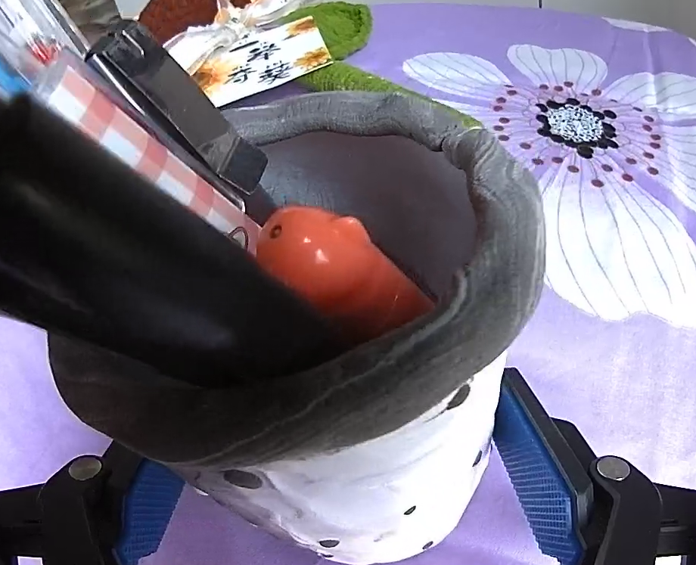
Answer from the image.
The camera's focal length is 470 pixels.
1. Give me the range from the camera to the black case at (x=112, y=264). (Unit: m) Number only.
0.040
2. the depth at the white dotted pen holder at (x=391, y=497) (m)? Number only.
0.072
3. The spot at pixel (x=265, y=121) is how far from the camera (m)? Number only.
0.082
